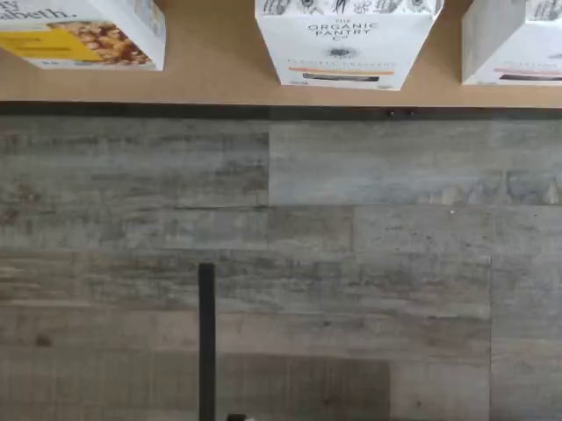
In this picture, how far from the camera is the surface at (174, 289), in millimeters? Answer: It's 615 mm away.
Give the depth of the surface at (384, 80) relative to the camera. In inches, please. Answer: It's about 19.3 in away.
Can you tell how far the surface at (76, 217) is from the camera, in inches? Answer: Somewhere near 24.7 in.
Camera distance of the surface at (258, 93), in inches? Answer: 21.1 in from the camera.
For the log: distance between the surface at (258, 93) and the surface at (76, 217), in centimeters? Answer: Straight line: 26.9 cm.
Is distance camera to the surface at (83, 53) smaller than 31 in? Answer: yes
